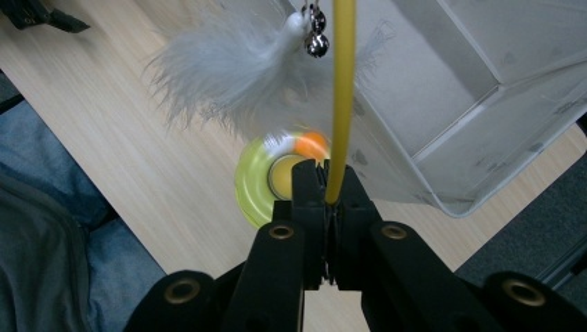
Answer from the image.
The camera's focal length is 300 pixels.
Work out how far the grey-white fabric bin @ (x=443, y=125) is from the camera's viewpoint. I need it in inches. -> Looks like 17.1 in.
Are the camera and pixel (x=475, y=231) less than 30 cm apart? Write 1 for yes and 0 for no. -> 0
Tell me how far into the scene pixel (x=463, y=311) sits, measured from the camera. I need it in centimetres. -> 4.9 cm, roughly.
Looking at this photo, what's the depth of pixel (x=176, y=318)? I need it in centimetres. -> Around 5.0 cm.
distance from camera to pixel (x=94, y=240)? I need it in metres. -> About 0.453 m from the camera.
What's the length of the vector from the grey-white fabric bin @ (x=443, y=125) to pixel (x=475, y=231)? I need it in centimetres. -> Estimated: 16.0 cm.
